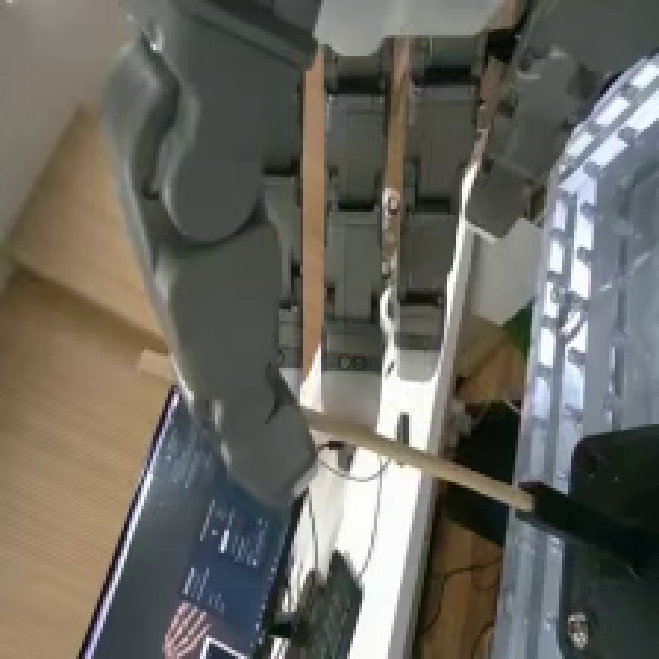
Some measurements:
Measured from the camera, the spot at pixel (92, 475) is 239 centimetres away.
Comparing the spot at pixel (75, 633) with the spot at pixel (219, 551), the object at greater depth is the spot at pixel (75, 633).
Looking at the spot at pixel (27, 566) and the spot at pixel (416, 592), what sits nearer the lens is the spot at pixel (416, 592).
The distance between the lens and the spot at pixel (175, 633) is 77 centimetres.
